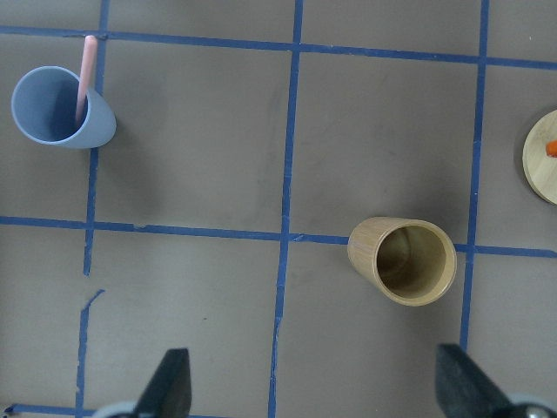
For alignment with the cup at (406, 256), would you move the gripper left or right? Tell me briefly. The cup at (406, 256) is positioned to the gripper's right.
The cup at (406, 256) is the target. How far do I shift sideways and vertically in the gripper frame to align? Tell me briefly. Shift 14.3 centimeters right and 3.8 centimeters down.
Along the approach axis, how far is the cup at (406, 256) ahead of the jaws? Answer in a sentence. Counting only the direction the gripper points, the cup at (406, 256) is ahead of the jaw tips by 33.7 centimeters.
